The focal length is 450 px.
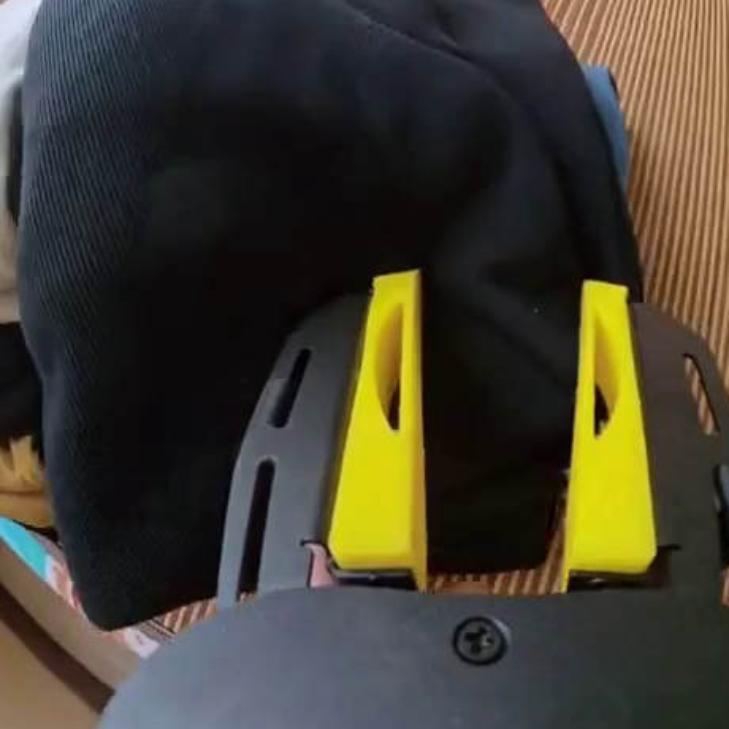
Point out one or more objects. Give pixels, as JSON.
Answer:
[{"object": "folded black garment", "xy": [257, 151]}]

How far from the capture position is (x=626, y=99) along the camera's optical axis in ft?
0.867

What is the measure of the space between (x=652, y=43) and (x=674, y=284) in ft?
0.814

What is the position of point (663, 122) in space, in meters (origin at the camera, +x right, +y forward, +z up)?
(0.225, 0.257, 0.188)

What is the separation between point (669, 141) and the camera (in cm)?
25.4

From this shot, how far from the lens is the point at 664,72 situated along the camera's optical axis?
26.5 cm

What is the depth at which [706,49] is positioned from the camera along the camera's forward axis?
0.262m

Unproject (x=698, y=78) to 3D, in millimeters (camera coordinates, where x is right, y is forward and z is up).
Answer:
(279, 258, 250)

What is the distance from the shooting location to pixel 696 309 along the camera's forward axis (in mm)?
232

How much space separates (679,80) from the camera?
0.261 metres

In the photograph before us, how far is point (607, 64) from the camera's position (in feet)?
0.900

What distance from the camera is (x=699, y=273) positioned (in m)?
0.235
